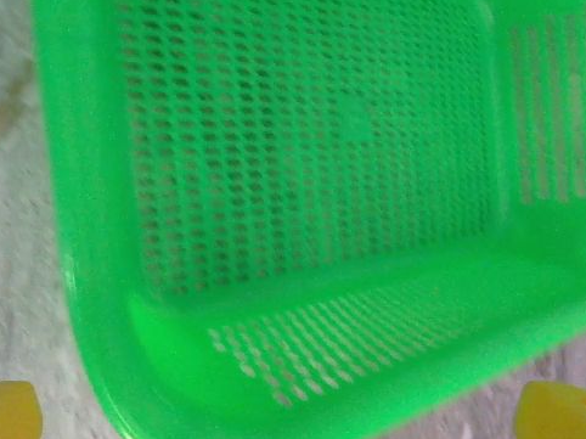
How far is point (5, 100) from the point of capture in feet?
0.622

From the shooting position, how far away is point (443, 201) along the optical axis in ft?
1.130

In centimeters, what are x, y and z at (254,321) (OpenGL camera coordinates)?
(-1.9, -5.0, -23.3)

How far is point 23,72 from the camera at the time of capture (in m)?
0.194

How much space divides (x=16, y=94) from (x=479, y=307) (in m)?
0.245

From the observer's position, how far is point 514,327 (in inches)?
9.19

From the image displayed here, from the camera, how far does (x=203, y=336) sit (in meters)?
0.216

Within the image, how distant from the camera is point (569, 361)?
1.490 ft

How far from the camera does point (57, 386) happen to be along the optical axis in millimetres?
198

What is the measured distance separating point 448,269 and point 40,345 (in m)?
0.247

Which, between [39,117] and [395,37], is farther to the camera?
[395,37]

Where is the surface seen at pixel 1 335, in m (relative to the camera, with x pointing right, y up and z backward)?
(-0.119, -0.047, -0.186)

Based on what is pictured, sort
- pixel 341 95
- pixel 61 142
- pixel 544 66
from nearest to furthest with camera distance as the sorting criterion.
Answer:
pixel 61 142 < pixel 341 95 < pixel 544 66

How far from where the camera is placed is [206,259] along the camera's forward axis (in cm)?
23.6

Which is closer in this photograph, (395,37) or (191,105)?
(191,105)

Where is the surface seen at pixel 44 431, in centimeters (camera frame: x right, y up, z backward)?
(-10.6, -9.0, -19.4)

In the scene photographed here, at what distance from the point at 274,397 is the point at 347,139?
0.561ft

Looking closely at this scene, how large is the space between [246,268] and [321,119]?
98 mm

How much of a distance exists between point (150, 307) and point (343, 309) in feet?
0.322

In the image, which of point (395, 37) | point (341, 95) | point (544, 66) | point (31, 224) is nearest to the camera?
point (31, 224)

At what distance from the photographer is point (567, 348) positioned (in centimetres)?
45.1

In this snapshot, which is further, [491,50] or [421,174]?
[491,50]

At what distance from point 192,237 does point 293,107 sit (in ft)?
0.306
